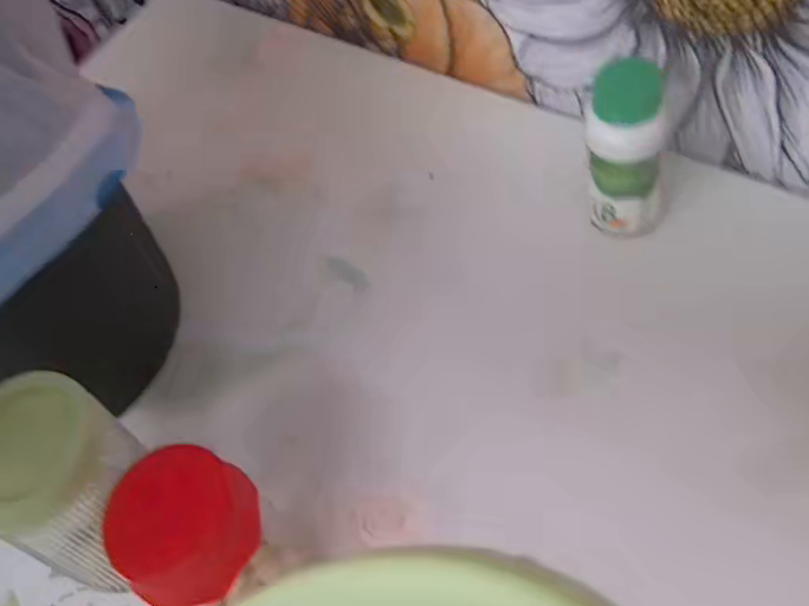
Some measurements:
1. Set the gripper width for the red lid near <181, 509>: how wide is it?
About 7.0 centimeters.
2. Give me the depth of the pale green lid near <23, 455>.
About 39.6 centimeters.
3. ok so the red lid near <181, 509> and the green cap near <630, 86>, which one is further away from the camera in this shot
The green cap.
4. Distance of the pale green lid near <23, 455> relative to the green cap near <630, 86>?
About 38.1 centimeters.
